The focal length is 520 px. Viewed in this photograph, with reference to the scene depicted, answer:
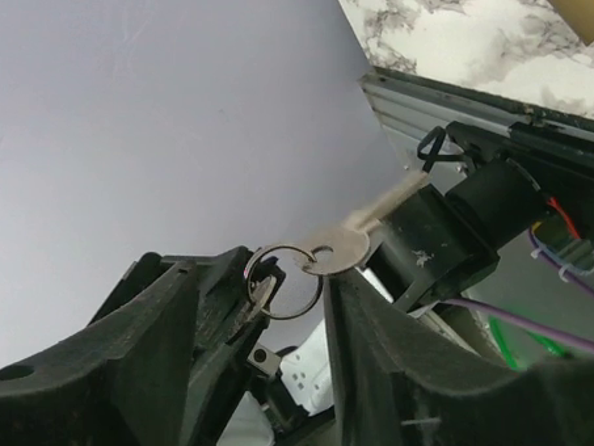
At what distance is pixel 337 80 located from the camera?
0.643 m

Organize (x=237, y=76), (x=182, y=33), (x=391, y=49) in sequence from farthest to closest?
(x=237, y=76) > (x=182, y=33) > (x=391, y=49)

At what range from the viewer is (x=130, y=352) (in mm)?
84

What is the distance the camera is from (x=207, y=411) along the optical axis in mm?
202

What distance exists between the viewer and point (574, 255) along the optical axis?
0.444 meters

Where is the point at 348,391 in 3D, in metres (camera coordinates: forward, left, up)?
(0.117, -0.011, -0.038)

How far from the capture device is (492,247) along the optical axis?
40.8 cm

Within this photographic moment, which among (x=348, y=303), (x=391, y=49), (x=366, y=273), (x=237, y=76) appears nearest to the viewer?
(x=348, y=303)

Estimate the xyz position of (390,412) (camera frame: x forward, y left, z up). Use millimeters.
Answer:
(75, -13, -27)

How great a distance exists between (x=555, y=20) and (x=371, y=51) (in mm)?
293

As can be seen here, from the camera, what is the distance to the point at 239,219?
2.216 feet

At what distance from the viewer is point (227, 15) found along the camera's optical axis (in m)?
0.572

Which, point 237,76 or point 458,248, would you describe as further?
point 237,76

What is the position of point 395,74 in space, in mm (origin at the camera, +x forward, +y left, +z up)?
(550, -106, 161)

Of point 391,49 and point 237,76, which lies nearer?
point 391,49

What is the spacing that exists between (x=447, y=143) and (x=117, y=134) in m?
0.366

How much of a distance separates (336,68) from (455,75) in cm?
22.8

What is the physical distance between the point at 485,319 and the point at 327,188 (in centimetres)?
34.5

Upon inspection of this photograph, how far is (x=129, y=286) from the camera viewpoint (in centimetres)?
23.7

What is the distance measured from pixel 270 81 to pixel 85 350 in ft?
1.862

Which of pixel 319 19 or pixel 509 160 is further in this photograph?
pixel 319 19

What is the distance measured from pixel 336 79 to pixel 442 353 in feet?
1.956

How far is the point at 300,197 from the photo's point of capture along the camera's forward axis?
0.692 metres
